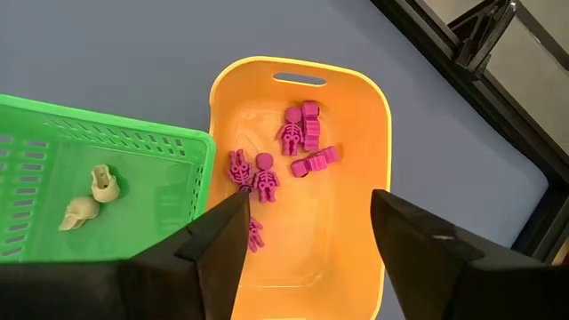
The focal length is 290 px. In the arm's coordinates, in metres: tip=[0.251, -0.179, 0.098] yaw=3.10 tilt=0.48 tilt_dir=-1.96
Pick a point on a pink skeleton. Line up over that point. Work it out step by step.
Pink skeleton: at (265, 180)
Where the gripper would land: (274, 197)
Gap right in the picture ≈ -0.006 m
Gap up in the picture ≈ 0.011 m
Picture right, in the arm's axes = (cos(yaw), sin(yaw)) = (cos(3.10), sin(3.10)) = (-0.999, 0.042)
Picture up, in the arm's axes = (-sin(yaw), cos(yaw)) = (-0.042, -0.999)
Move = gap right × picture right + gap up × picture up = -0.006 × (-0.999, 0.042) + 0.011 × (-0.042, -0.999) = (0.006, -0.011) m
Goal = tip + move = (0.251, -0.179) + (0.006, -0.011) = (0.257, -0.190) m
Distance to move = √(0.006² + (-0.011)²) = 0.013 m
Lined up to begin with (within 0.02 m)? 0.013 < 0.02, so yes
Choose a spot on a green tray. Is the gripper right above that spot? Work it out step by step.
Green tray: at (60, 140)
Where the gripper would land: (274, 197)
Gap right in the picture ≈ -0.135 m
Gap up in the picture ≈ 0.033 m
Picture right, in the arm's axes = (cos(yaw), sin(yaw)) = (cos(3.10), sin(3.10)) = (-0.999, 0.042)
Picture up, in the arm's axes = (-sin(yaw), cos(yaw)) = (-0.042, -0.999)
Move = gap right × picture right + gap up × picture up = -0.135 × (-0.999, 0.042) + 0.033 × (-0.042, -0.999) = (0.133, -0.039) m
Goal = tip + move = (0.251, -0.179) + (0.133, -0.039) = (0.384, -0.218) m
Distance to move = √(0.133² + (-0.039)²) = 0.139 m
Lined up (within 0.02 m)? 0.139 ≥ 0.02, so no
